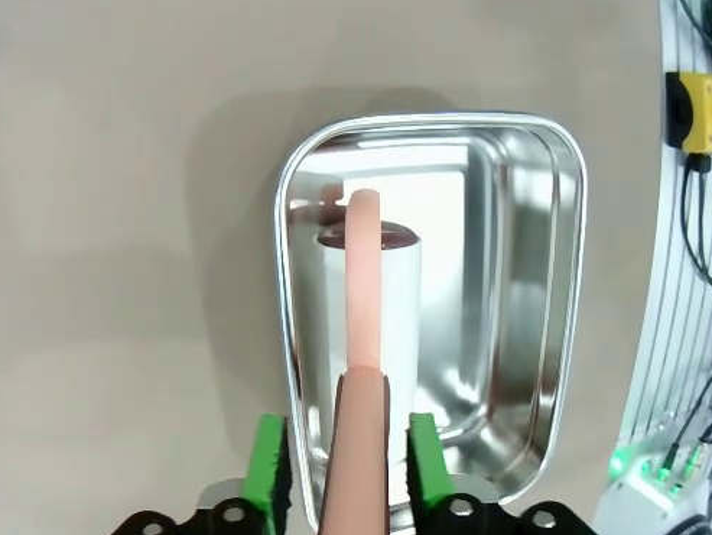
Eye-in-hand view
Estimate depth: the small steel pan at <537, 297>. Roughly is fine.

24 cm

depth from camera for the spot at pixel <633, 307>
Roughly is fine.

31 cm

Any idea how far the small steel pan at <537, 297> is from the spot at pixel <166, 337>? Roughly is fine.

17 cm

